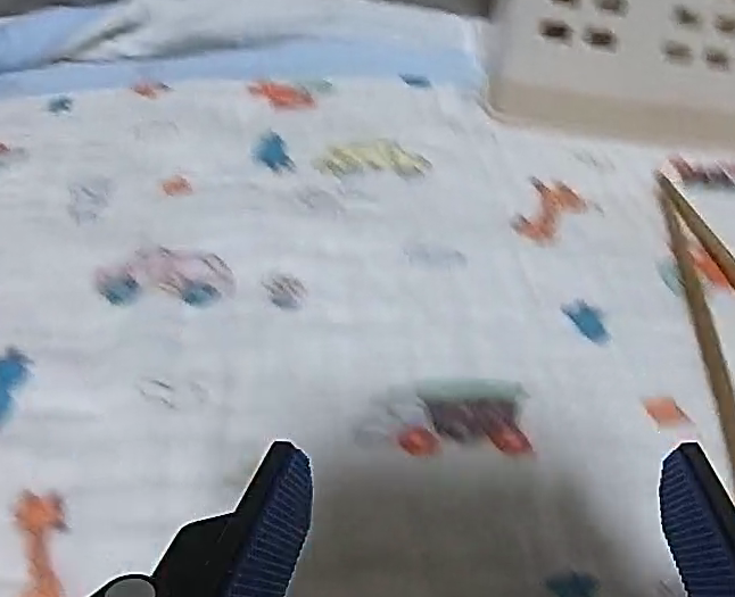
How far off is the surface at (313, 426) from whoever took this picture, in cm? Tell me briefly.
In camera coordinates, the surface at (313, 426) has a depth of 21.1 centimetres.
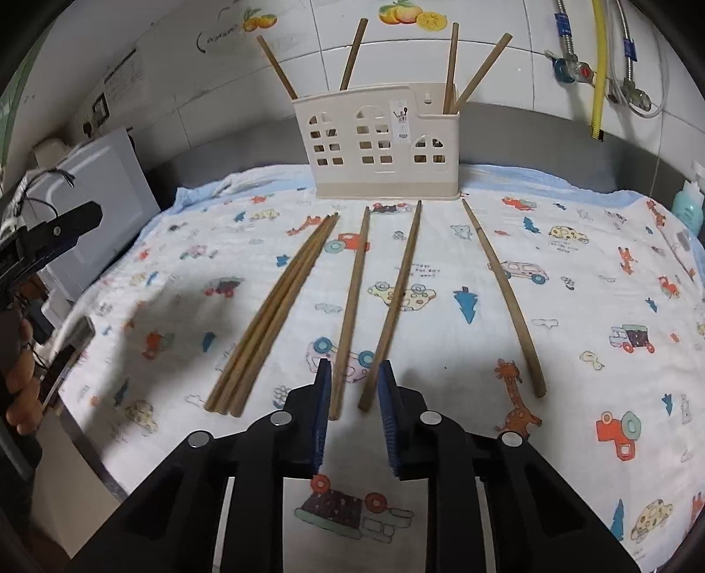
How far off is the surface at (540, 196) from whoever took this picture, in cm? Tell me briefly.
In camera coordinates, the surface at (540, 196) has a depth of 29.0 centimetres.
